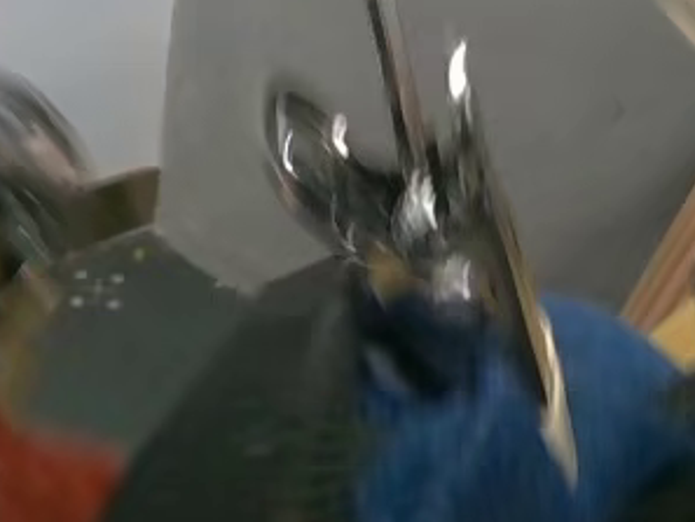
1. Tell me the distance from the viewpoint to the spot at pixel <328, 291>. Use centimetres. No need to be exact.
10 centimeters
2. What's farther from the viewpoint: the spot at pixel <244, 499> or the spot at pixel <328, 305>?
the spot at pixel <328, 305>
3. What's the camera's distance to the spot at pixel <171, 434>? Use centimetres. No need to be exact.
8 centimeters
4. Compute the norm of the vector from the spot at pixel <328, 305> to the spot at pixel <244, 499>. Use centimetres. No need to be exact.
3 centimeters
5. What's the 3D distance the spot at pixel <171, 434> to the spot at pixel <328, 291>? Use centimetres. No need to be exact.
2 centimeters
